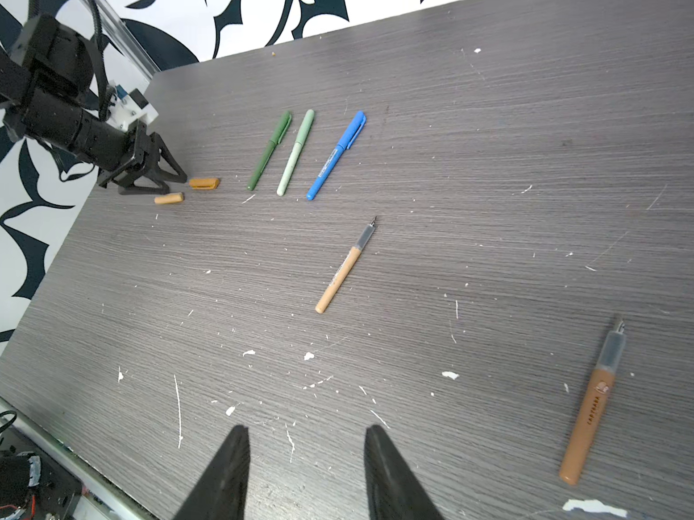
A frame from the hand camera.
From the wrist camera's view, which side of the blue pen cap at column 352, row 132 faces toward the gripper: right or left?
left
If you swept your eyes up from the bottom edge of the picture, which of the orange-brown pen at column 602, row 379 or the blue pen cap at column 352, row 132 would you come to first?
the orange-brown pen
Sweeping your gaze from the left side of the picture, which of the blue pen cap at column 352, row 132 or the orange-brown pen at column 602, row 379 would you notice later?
the orange-brown pen
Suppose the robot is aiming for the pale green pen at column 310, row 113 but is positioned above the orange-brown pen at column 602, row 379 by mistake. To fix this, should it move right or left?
left
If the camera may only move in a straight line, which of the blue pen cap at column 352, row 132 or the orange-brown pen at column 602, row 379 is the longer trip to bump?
the blue pen cap
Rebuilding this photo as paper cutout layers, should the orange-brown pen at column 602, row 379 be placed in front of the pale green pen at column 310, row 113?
yes
